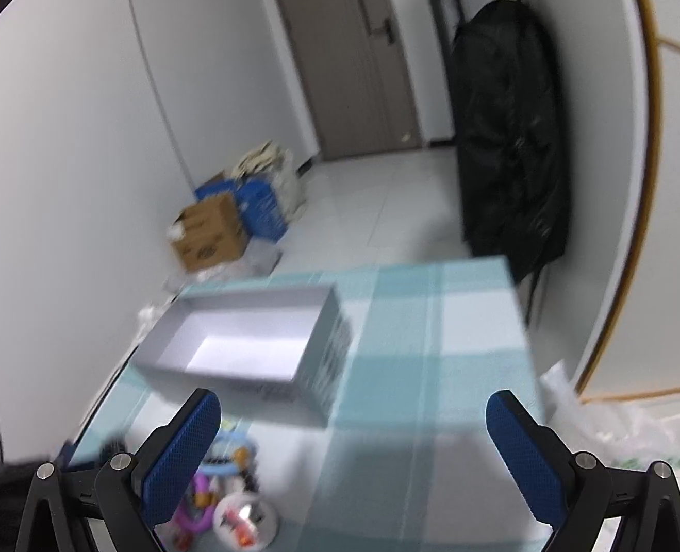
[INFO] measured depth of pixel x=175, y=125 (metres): 1.18
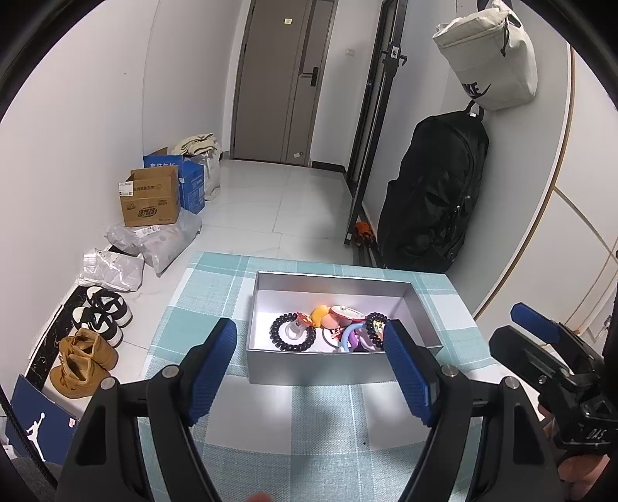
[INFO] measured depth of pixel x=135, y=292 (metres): 0.75
